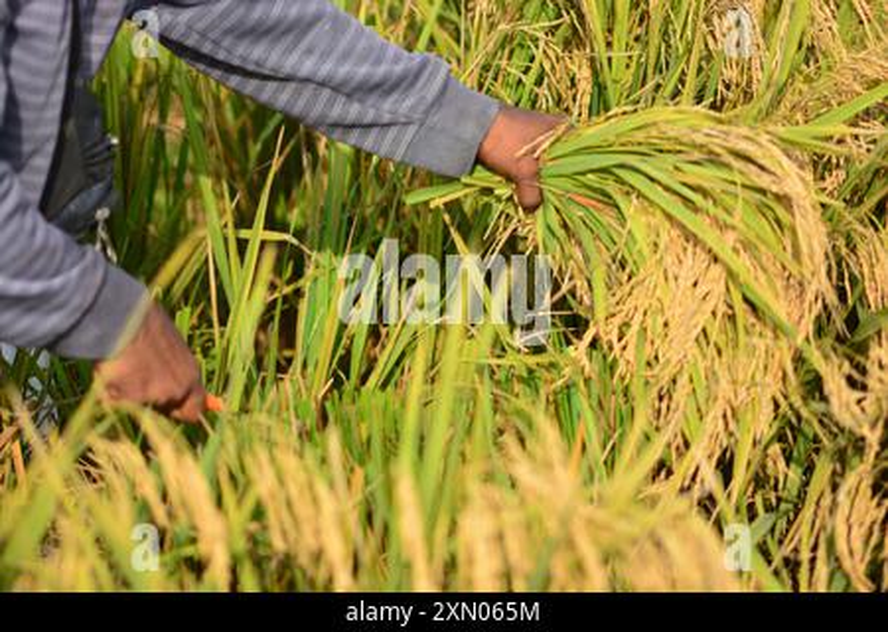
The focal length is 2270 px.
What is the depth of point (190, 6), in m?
2.14
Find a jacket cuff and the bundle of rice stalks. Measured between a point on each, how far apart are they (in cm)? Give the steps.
Jacket cuff: at (452, 131), depth: about 221.2 cm
Bundle of rice stalks: at (679, 263), depth: about 215.4 cm
Gap in the image plane: about 25.2 cm
Depth gap = 221.2 - 215.4 = 5.8 cm
Distance = sqrt(gap in the image plane^2 + depth gap^2) = sqrt(25.2^2 + 5.8^2) = 25.9 cm
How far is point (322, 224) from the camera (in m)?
2.55
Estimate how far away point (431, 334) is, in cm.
232.1
